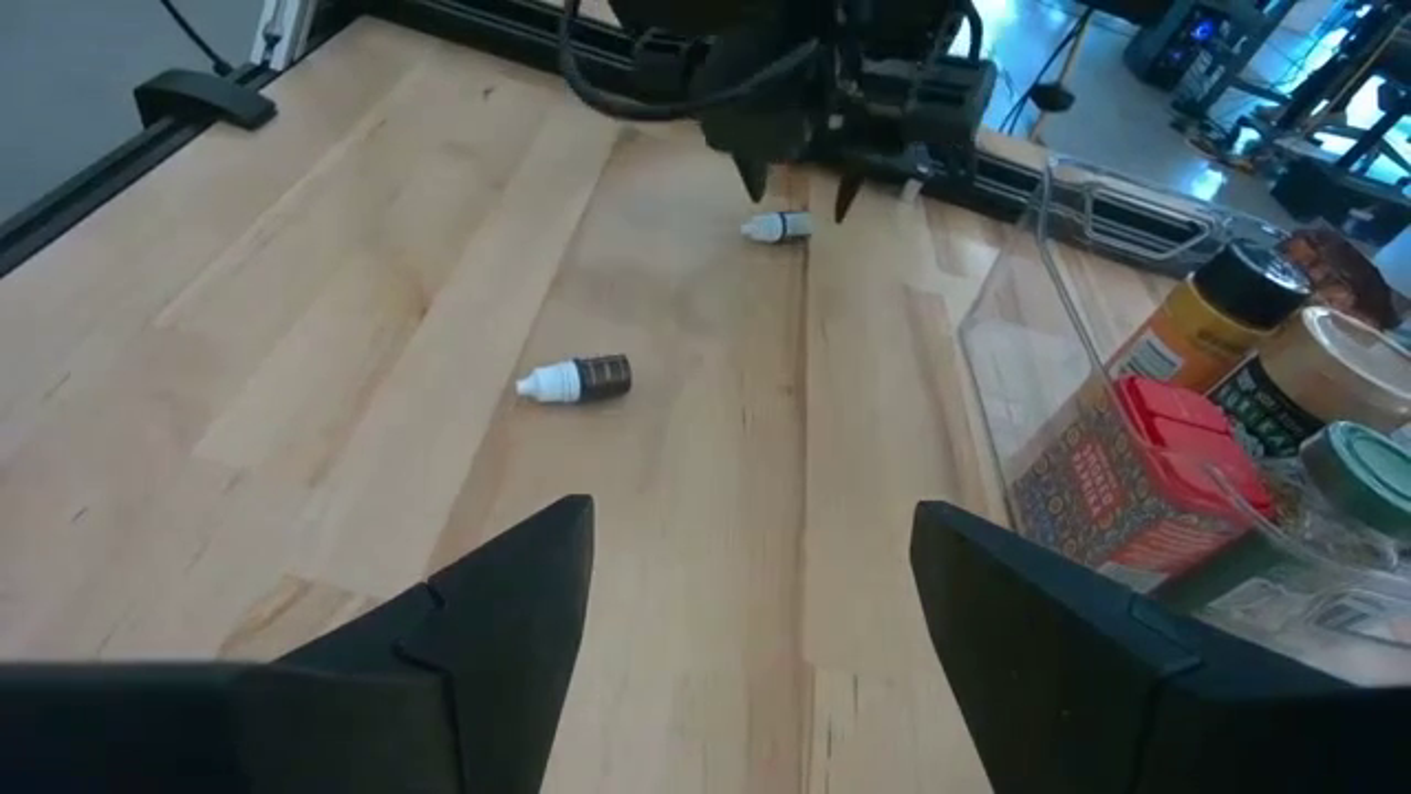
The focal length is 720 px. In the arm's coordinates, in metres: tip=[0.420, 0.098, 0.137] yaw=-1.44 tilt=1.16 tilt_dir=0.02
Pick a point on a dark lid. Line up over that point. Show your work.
Dark lid: pixel (1246, 283)
Spot straight below the gripper: below the picture
Error right in the picture: about 0.263 m
Error up in the picture: about 0.211 m
Picture right, in the arm's axes = (cos(yaw), sin(yaw)) = (cos(-1.44), sin(-1.44)) = (0.130, -0.991)
Picture up, in the arm's axes = (-sin(yaw), cos(yaw)) = (0.991, 0.130)
Move = error right * picture right + error up * picture up = 0.263 * (0.130, -0.991) + 0.211 * (0.991, 0.130) = (0.243, -0.233) m
Goal = tip + move = (0.420, 0.098) + (0.243, -0.233) = (0.663, -0.135) m
Distance to move = sqrt(0.243^2 + (-0.233)^2) = 0.337 m
Lined up to begin with (within 0.02 m)? 0.337 >= 0.02, so no
